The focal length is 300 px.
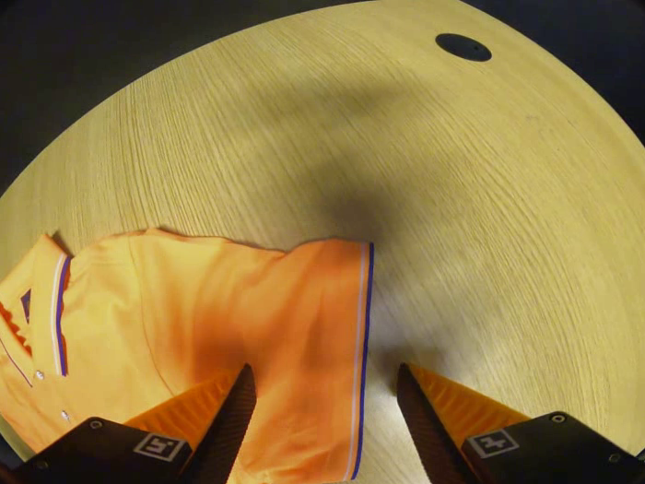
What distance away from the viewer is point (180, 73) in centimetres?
21.1

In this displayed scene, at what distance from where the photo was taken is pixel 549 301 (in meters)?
0.133

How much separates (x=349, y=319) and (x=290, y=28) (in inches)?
11.51

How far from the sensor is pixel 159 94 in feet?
0.675

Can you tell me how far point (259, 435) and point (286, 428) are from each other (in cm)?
1.7

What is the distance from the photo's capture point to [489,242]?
0.482ft

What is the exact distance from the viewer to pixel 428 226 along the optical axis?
15.3 cm

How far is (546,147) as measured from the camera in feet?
0.523

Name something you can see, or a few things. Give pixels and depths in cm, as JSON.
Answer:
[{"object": "orange polo shirt", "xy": [206, 326], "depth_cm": 14.9}, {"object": "wooden table", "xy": [510, 216], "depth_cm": 14.9}]

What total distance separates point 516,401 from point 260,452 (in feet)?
0.492

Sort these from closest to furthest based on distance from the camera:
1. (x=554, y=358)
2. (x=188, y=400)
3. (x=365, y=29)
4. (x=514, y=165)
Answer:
(x=188, y=400) < (x=554, y=358) < (x=514, y=165) < (x=365, y=29)

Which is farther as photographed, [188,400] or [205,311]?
[205,311]

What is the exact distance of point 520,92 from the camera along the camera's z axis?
175 mm

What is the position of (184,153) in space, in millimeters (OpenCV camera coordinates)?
(-95, -70, 182)

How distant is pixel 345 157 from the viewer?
0.169m

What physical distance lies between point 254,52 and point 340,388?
0.964ft

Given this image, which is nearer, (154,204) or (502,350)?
(502,350)

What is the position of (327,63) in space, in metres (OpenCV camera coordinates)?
(0.005, -0.160, 0.195)
